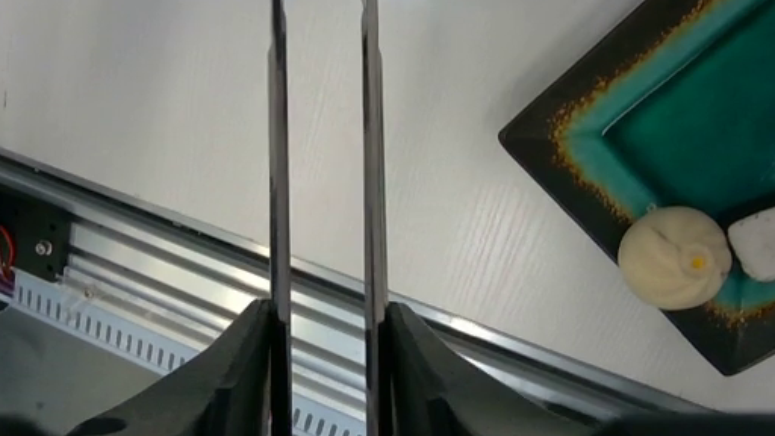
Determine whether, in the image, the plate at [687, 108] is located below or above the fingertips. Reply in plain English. The plate at [687, 108] appears above the fingertips in the image.
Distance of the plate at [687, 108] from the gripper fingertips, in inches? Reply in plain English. I'd put it at 11.3 inches.
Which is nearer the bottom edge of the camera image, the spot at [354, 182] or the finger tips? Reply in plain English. The finger tips are nearer the bottom of the camera image than the spot at [354, 182].
